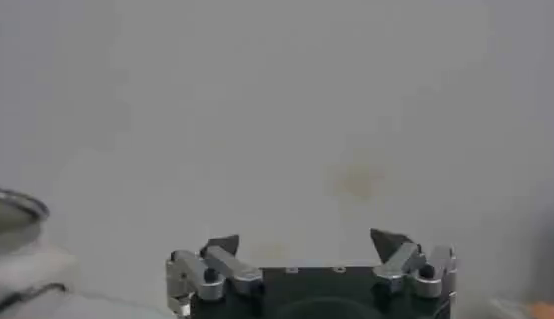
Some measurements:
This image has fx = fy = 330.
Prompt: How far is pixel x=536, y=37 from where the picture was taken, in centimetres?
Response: 60.4 centimetres

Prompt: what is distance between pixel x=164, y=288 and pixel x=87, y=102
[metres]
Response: 0.392 metres

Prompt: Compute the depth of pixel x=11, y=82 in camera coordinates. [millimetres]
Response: 656 millimetres

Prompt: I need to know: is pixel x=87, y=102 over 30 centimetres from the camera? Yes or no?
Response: yes

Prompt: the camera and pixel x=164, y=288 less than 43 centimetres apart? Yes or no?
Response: no

